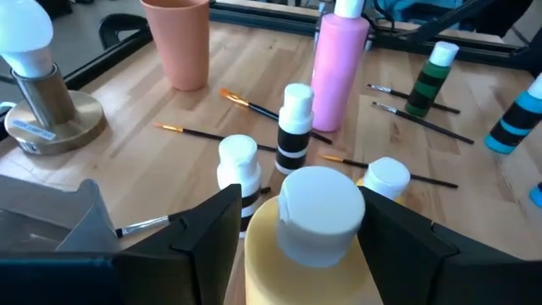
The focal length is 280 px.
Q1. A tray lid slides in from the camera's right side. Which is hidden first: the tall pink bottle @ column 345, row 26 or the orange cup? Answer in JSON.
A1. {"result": "the tall pink bottle"}

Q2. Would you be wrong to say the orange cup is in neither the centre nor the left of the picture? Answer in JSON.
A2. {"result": "yes"}

